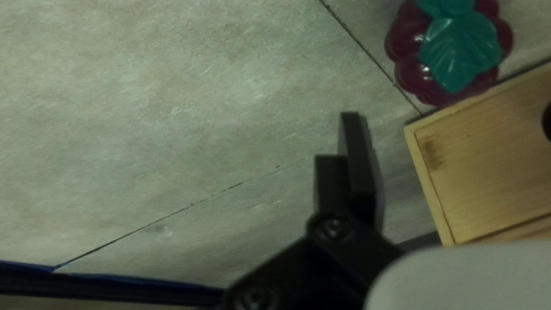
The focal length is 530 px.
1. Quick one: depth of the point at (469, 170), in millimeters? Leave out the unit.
291
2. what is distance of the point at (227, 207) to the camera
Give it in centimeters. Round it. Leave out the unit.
39
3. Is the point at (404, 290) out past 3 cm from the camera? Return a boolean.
True
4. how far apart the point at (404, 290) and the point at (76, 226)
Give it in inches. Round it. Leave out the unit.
13
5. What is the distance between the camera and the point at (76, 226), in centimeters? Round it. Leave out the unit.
37
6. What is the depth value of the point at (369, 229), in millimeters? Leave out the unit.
107
